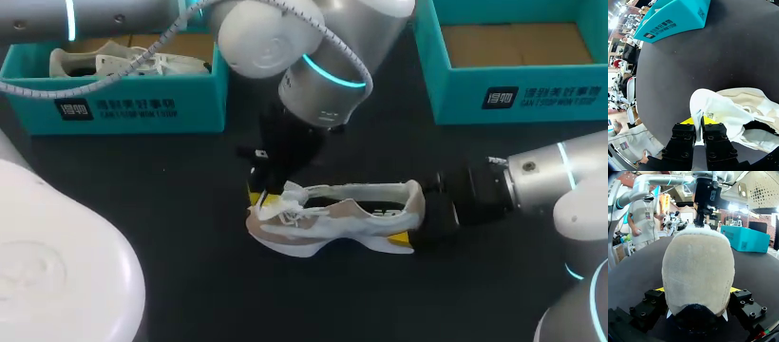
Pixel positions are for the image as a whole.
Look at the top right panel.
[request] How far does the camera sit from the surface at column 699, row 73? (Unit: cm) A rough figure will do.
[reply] The camera is 21 cm from the surface at column 699, row 73.
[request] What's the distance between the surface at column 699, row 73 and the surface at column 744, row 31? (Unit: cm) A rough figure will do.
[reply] Estimated: 19 cm.
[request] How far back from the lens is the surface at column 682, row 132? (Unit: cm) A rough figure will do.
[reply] Around 8 cm.
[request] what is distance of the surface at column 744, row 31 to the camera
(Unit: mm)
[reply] Looks like 134 mm.
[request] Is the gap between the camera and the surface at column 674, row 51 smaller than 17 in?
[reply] Yep
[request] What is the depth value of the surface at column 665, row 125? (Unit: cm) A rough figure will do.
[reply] 31 cm from the camera.
